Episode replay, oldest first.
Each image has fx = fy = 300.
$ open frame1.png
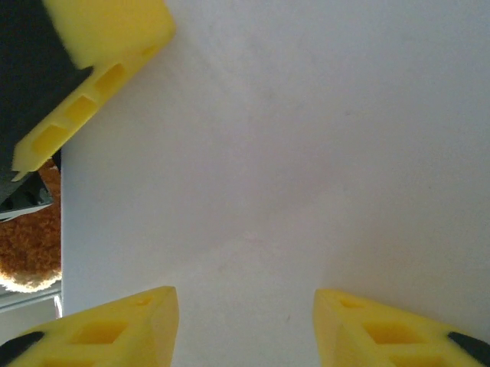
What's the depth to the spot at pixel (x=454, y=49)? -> 2.5 inches
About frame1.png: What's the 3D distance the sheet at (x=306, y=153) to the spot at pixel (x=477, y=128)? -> 1.8 inches
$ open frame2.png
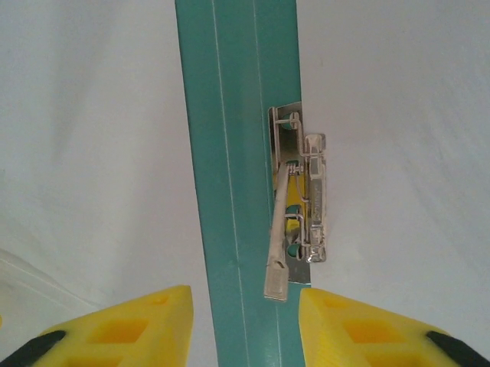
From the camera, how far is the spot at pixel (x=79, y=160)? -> 6.6 inches
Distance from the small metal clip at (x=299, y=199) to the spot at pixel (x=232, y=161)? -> 1.6 inches
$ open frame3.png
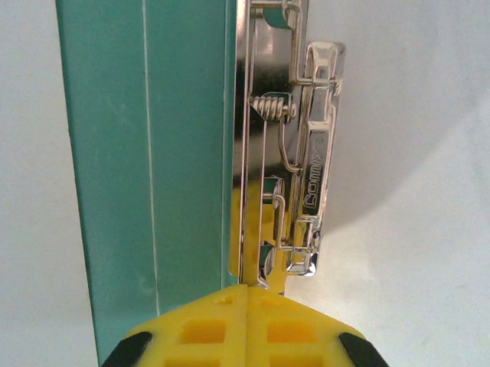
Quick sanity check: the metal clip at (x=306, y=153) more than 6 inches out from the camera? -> No
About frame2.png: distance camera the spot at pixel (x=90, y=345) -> 2.3 inches
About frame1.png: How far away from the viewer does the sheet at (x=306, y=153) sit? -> 3.8 inches
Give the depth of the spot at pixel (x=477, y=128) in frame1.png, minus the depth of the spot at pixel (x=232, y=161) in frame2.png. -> -4.0 inches
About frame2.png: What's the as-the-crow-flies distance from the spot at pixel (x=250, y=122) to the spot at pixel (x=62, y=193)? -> 4.5 inches
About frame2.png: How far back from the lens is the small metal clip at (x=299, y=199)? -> 6.4 inches
